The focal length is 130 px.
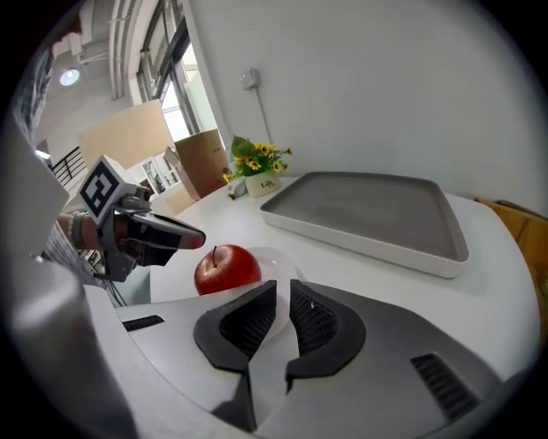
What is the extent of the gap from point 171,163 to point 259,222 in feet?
3.09

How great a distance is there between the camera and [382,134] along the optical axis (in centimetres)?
33.4

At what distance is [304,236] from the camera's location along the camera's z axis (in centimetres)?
23.3

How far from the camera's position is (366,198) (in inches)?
9.93

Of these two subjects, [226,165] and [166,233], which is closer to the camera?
[166,233]

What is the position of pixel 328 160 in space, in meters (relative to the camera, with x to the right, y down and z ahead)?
(0.218, -0.251, 0.518)

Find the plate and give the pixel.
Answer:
[279, 261]

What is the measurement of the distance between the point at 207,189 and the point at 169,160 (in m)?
0.36

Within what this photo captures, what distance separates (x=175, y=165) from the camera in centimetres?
73.5

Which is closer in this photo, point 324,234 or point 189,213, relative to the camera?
point 324,234

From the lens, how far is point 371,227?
18.8cm

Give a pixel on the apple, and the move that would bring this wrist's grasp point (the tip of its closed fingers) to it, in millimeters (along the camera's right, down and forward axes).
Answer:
[226,267], offset (-48, -1, 19)

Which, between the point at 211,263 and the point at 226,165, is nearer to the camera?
the point at 211,263

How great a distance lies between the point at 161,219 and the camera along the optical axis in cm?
16.7

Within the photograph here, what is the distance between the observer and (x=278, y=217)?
251 millimetres

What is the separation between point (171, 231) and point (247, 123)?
2.334 feet

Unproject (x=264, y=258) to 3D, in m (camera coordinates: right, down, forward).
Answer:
(-0.023, 0.065, 0.202)

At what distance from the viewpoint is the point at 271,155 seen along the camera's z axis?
15.63 inches

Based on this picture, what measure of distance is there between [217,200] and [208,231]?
0.847ft
